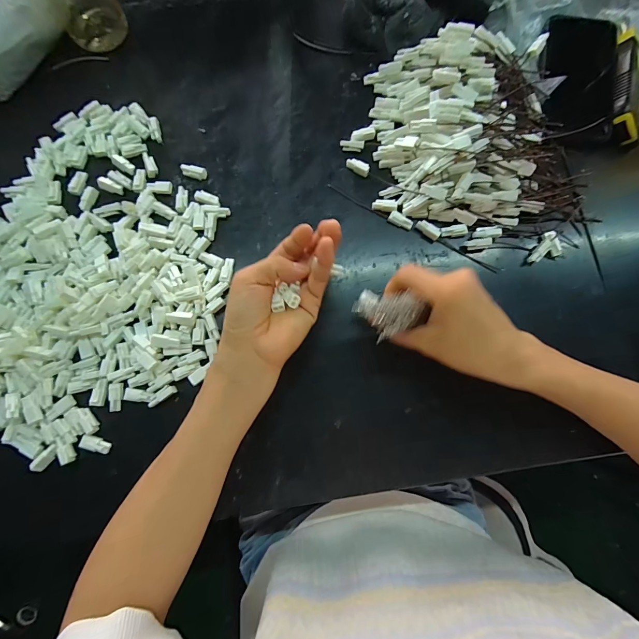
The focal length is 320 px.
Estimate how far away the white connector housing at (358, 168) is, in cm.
34.2
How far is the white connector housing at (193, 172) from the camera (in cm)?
34.2
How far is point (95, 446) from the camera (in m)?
0.284
